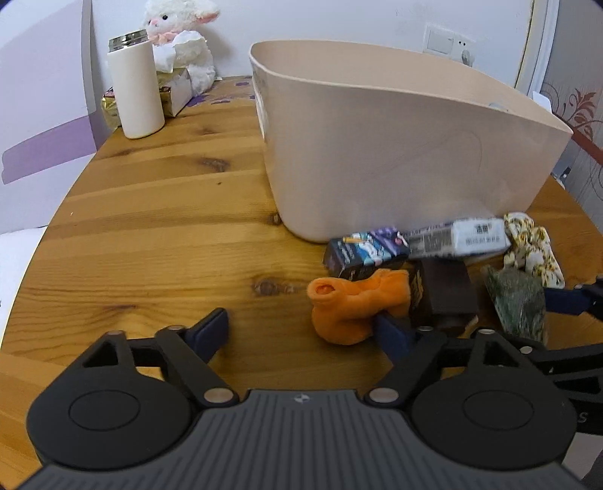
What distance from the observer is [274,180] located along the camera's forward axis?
0.189 m

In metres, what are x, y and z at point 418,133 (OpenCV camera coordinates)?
(0.060, -0.057, 0.129)

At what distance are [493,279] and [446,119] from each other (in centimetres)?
11.2

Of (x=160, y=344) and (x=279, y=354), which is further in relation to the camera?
(x=279, y=354)

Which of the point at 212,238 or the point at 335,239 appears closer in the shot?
the point at 335,239

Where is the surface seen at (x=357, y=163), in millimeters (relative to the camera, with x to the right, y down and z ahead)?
(28, -42, 141)

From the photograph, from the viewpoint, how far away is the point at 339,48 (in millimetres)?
252

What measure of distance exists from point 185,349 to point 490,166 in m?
0.203

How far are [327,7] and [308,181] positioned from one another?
55.9cm

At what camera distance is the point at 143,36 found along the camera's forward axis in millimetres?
241

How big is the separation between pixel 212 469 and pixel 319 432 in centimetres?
2.3

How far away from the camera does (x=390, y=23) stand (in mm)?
479

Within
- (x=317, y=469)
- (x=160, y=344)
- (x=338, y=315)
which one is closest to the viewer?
(x=317, y=469)

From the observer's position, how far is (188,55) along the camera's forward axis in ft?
1.241

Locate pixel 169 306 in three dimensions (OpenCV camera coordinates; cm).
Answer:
(-8.5, 4.0, 16.2)

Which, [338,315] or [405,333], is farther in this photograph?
[338,315]

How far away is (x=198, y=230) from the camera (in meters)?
0.208

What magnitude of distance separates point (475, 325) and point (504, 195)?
0.113 metres

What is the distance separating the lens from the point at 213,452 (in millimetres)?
40

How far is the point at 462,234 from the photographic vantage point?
137 millimetres

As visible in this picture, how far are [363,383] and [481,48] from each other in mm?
868

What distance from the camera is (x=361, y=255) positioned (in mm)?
168

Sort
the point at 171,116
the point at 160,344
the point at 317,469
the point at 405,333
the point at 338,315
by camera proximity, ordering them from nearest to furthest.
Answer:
the point at 317,469 → the point at 160,344 → the point at 405,333 → the point at 338,315 → the point at 171,116
